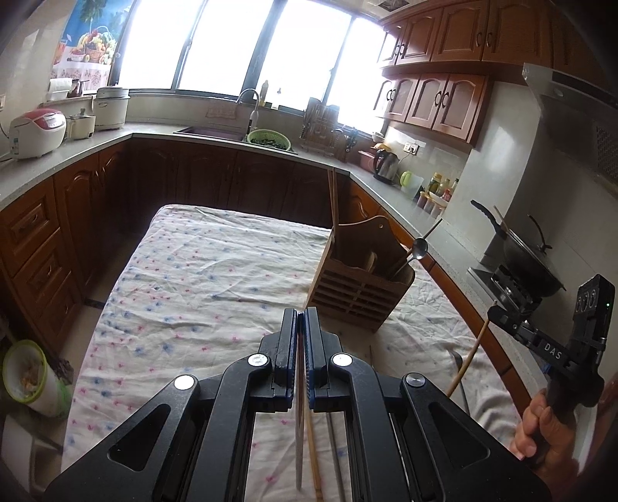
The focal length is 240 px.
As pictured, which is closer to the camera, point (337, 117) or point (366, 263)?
point (366, 263)

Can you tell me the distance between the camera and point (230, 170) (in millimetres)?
1325

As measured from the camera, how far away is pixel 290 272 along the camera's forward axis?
48.1 cm

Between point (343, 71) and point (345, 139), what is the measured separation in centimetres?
75.9

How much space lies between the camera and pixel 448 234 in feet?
3.229

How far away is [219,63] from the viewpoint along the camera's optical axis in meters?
1.464

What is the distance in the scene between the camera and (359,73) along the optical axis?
1.674m

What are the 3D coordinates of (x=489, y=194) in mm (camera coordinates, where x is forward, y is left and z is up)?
(774, -847, 262)

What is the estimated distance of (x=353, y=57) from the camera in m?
1.579

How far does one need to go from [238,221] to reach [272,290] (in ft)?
0.811

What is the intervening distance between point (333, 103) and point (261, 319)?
209.3 centimetres

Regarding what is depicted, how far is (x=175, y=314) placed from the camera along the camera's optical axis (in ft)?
1.025

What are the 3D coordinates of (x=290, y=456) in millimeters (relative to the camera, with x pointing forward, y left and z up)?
(194, 7, -226)

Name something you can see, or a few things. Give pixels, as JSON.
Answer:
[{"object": "thin metal utensil", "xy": [299, 424]}]

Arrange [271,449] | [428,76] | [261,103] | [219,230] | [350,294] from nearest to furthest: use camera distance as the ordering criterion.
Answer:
[271,449] < [350,294] < [219,230] < [428,76] < [261,103]

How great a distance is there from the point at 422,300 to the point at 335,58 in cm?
211.6

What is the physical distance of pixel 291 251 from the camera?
550 mm

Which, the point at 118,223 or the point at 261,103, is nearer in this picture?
the point at 118,223
